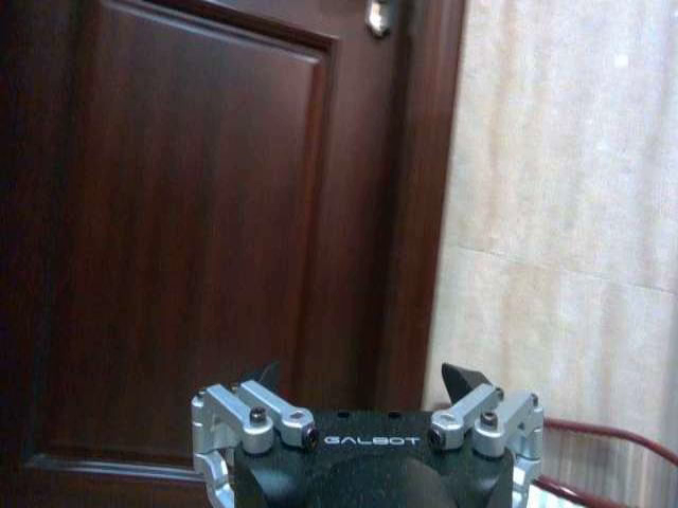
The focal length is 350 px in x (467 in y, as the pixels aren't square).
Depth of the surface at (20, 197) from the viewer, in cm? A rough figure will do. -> Approximately 55 cm.
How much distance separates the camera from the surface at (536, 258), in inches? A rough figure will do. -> About 23 in from the camera.
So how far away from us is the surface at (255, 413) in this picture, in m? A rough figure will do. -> The camera is 0.13 m from the surface at (255, 413).
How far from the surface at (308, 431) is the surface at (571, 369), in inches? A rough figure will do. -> roughly 25 in
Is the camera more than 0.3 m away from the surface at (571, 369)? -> Yes
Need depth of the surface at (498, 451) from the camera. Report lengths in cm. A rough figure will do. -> It's roughly 12 cm from the lens.
